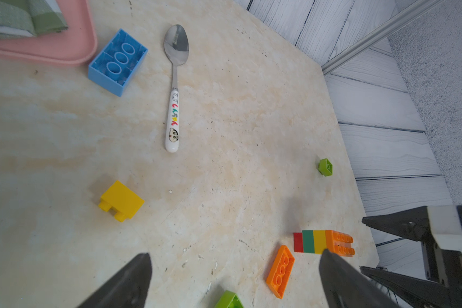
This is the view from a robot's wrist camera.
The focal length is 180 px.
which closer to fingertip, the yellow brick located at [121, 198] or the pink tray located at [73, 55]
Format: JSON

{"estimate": "yellow brick"}

